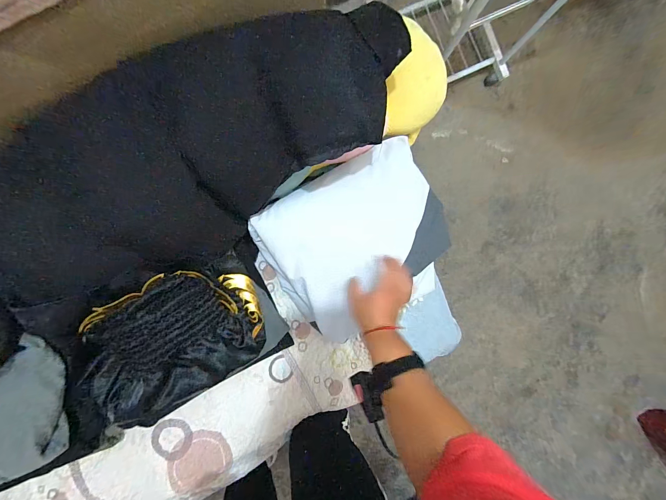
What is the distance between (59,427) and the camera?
0.502 meters

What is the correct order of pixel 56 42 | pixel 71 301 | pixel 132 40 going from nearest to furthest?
1. pixel 56 42
2. pixel 132 40
3. pixel 71 301

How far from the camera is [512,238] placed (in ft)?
4.102

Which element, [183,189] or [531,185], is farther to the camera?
[531,185]

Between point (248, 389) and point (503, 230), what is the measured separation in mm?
1116

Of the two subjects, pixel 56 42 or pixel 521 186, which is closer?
pixel 56 42

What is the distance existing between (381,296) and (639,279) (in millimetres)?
1511

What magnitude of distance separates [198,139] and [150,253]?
0.679 feet

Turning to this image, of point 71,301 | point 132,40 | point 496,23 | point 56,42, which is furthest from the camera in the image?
point 496,23

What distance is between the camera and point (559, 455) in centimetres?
135.4

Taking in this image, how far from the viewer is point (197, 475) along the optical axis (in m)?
0.647

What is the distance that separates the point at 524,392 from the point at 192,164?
1518 mm

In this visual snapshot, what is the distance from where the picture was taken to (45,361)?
0.506 m

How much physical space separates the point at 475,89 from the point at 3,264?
4.704 feet

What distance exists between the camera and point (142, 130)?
19.05 inches

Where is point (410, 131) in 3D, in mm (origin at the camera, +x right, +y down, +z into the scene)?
(167, -257, 669)

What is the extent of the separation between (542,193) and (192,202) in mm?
1286

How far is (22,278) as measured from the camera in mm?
477

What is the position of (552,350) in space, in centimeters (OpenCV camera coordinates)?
(92.7, 42.3, 130.6)

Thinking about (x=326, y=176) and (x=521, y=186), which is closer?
(x=326, y=176)

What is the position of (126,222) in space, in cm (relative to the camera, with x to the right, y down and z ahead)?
(-34.3, -4.5, 51.1)

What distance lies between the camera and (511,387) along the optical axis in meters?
1.307

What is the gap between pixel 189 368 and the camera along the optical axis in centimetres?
51.7
